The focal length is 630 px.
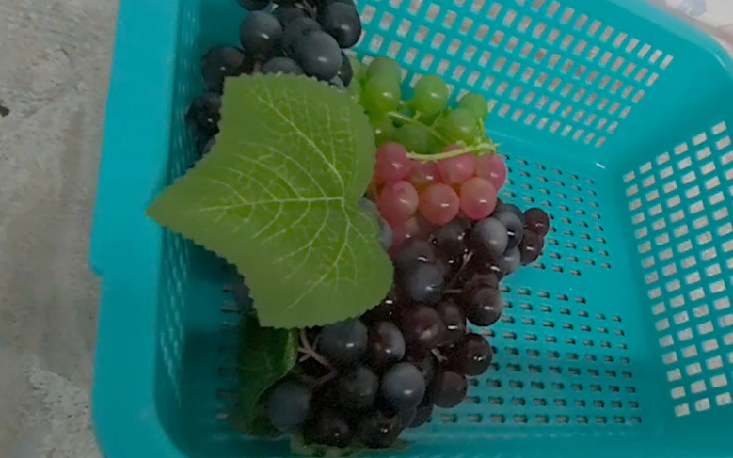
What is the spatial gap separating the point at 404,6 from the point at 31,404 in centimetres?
23.5

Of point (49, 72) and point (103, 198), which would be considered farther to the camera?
point (49, 72)

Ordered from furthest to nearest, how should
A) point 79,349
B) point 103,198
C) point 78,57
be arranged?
point 78,57 → point 79,349 → point 103,198

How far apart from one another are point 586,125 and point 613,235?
73 millimetres

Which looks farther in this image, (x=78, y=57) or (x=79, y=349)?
(x=78, y=57)

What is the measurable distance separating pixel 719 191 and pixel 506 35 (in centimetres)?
16.4

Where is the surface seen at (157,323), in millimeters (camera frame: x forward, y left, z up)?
(178, 53, -24)

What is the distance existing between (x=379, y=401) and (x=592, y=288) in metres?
0.201

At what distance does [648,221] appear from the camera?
1.331 ft

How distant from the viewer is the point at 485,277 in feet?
0.944

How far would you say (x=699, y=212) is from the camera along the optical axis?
1.236ft

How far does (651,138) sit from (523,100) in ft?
0.331

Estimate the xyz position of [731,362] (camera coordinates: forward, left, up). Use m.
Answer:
(0.338, -0.216, -0.074)

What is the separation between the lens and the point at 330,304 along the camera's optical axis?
0.205 meters

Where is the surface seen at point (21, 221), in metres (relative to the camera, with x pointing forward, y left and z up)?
(0.278, 0.131, 0.001)

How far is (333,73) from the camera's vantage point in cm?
26.8

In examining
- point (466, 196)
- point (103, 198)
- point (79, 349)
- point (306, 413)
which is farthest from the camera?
point (466, 196)

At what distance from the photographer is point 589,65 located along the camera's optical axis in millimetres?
376

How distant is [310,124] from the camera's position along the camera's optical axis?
0.699ft

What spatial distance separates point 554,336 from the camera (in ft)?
1.179

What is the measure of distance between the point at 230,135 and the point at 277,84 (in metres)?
0.023

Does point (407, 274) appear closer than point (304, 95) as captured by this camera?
No

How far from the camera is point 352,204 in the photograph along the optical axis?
0.734ft
